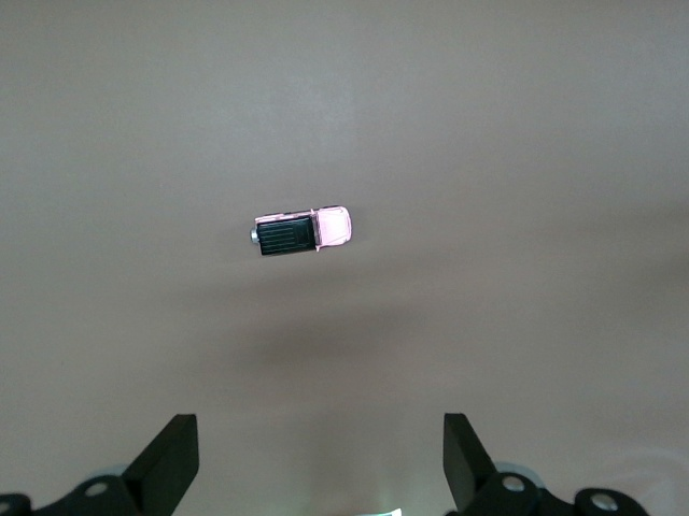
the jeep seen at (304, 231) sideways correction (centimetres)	left 5
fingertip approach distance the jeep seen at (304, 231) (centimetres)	39
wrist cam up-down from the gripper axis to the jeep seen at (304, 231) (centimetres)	up 7
